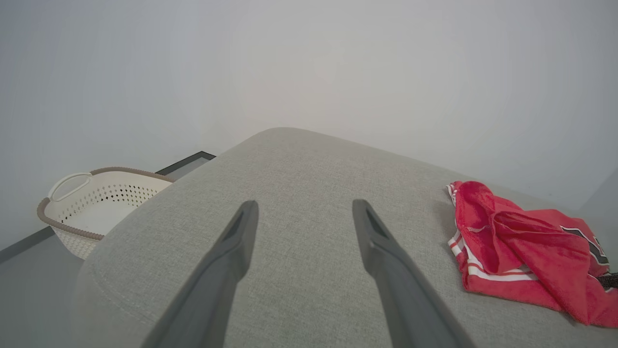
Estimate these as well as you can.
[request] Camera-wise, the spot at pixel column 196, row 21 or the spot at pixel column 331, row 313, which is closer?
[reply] The spot at pixel column 331, row 313 is in front.
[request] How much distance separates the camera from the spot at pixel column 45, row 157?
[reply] 0.574 metres.
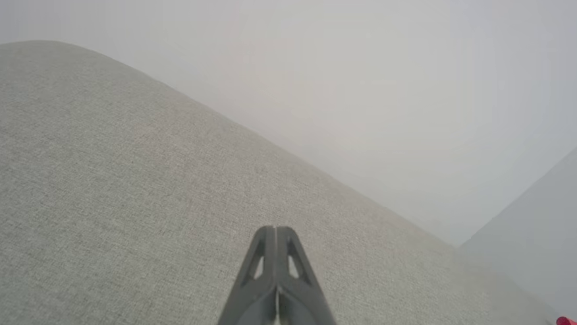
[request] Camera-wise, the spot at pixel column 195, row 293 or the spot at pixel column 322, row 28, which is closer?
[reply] The spot at pixel column 195, row 293 is in front.
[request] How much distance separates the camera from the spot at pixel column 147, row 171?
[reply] 0.284 metres.
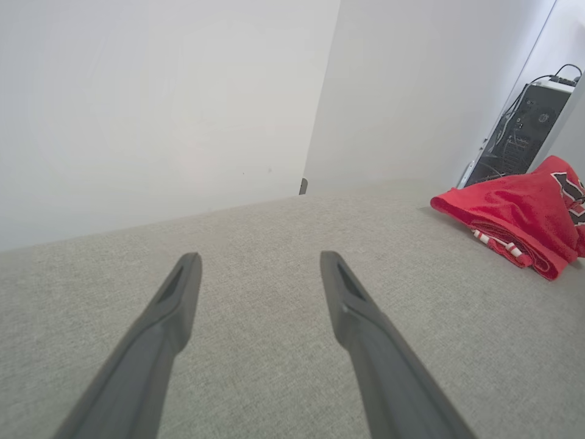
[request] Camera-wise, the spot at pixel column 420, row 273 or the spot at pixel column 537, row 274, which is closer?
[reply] The spot at pixel column 420, row 273 is in front.
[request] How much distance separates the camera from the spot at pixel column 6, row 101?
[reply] 0.338 metres.
